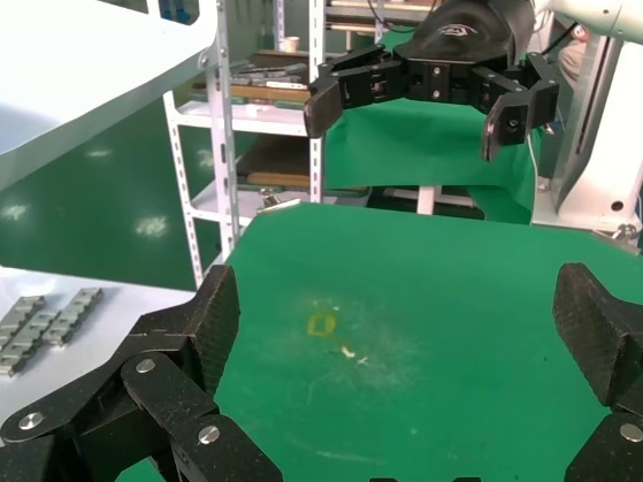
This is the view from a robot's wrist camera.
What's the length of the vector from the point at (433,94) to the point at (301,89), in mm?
1213 millimetres.
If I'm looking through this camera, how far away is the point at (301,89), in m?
1.477 metres.
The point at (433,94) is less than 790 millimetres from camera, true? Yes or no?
Yes.
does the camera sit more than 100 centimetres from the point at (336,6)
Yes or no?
Yes.
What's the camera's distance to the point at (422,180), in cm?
134.1 centimetres.
